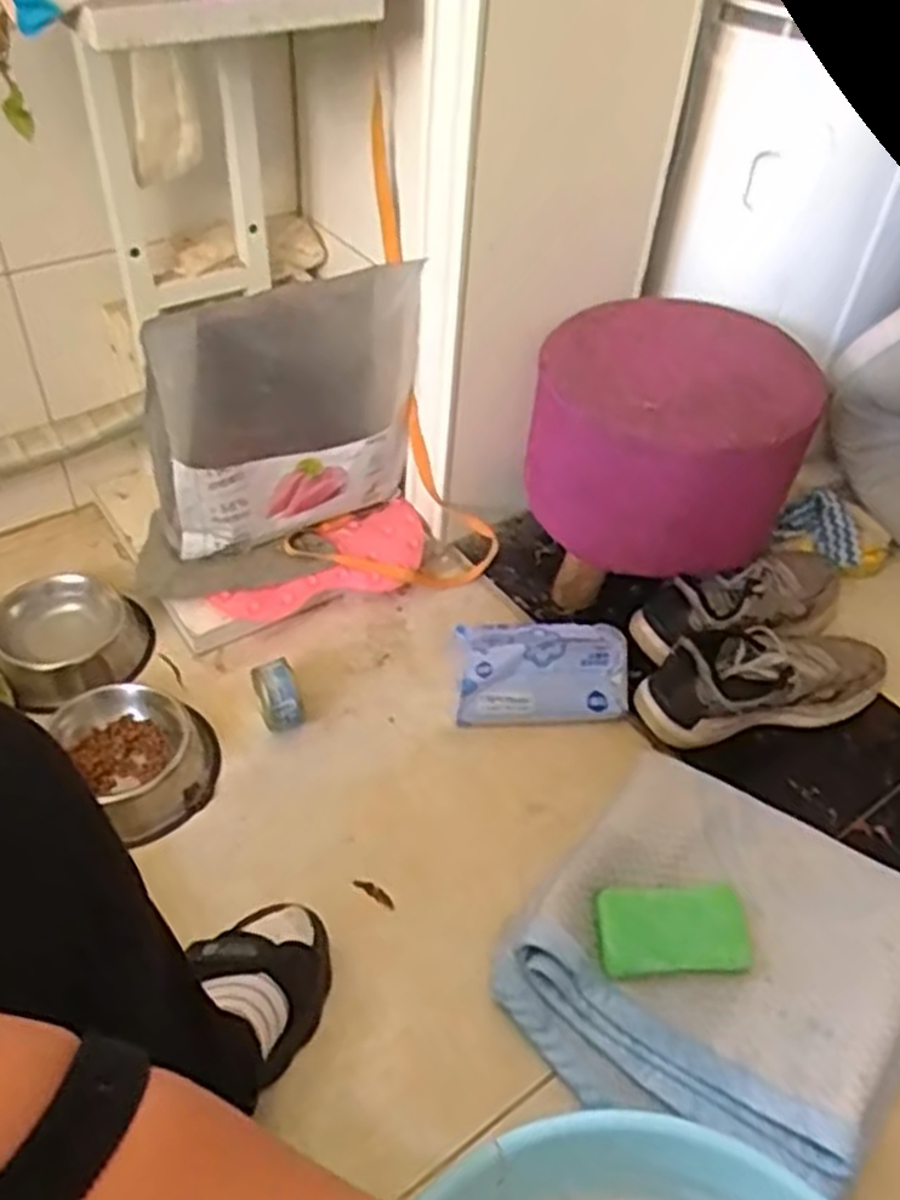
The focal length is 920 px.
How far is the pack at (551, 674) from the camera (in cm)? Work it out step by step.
Opposite edges: (458, 675), (627, 671)
True size across the view ≈ 17.3 cm
Apparent size = √((627 − 458)² + (675 − 671)²) = 169 px
Distance = focal length × true size ÷ apparent size = 920 × 17.3 ÷ 169 = 94.2 cm
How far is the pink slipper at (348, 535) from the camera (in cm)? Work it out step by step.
Opposite edges: (212, 607), (425, 531)
True size across the view ≈ 25.9 cm
Apparent size = √((425 − 212)² + (607 − 531)²) = 226 px
Distance = focal length × true size ÷ apparent size = 920 × 25.9 ÷ 226 = 105.4 cm
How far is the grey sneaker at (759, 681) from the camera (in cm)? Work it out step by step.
Opposite edges: (632, 702), (886, 659)
True size across the view ≈ 26.2 cm
Apparent size = √((886 − 632)² + (702 − 659)²) = 258 px
Distance = focal length × true size ÷ apparent size = 920 × 26.2 ÷ 258 = 93.4 cm
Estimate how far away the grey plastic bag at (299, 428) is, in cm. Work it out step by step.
Opposite edges: (420, 262), (182, 559)
True size across the view ≈ 39.9 cm
Apparent size = √((420 − 182)² + (559 − 262)²) = 381 px
Distance = focal length × true size ÷ apparent size = 920 × 39.9 ÷ 381 = 96.3 cm
